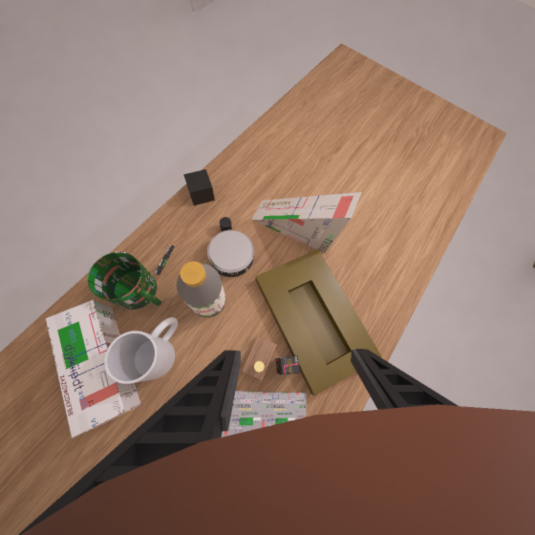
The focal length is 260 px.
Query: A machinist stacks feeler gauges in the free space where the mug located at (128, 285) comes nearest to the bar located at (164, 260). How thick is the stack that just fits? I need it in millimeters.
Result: approximately 6 millimeters
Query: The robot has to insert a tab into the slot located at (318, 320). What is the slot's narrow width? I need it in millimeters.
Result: approximately 50 millimeters
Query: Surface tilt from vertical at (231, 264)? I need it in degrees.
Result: approximately 89 degrees
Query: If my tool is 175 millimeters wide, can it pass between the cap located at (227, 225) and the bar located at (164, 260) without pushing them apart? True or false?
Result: false
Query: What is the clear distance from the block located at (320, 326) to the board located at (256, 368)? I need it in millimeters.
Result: approximately 17 millimeters
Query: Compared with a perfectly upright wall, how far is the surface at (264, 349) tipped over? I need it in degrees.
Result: approximately 90 degrees
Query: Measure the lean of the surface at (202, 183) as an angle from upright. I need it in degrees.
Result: approximately 88 degrees
